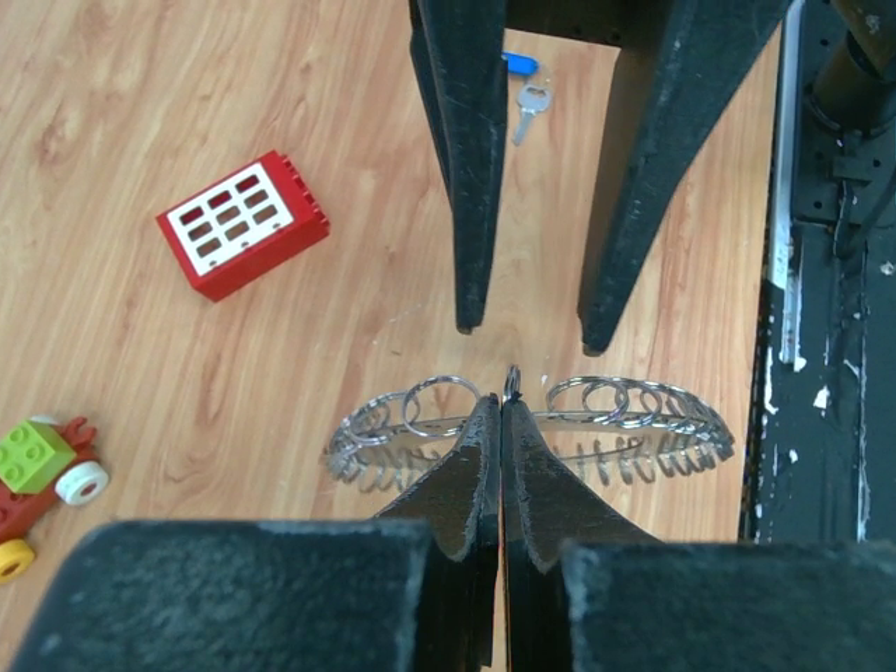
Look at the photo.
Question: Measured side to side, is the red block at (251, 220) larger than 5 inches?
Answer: no

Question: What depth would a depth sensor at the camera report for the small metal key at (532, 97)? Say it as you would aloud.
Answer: eighteen inches

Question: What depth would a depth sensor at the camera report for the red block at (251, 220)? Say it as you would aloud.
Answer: sixteen inches

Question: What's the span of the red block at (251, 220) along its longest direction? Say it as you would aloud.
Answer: four inches

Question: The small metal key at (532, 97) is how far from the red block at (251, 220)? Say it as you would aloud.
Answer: nine inches

